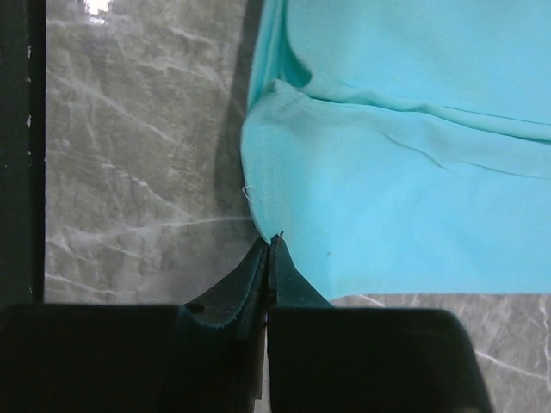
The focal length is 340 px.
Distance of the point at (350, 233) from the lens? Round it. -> Approximately 20 cm.
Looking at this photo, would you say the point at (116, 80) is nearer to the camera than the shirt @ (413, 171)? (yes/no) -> yes
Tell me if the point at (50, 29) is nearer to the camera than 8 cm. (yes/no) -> no
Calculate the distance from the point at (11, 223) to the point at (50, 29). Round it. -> 8 cm
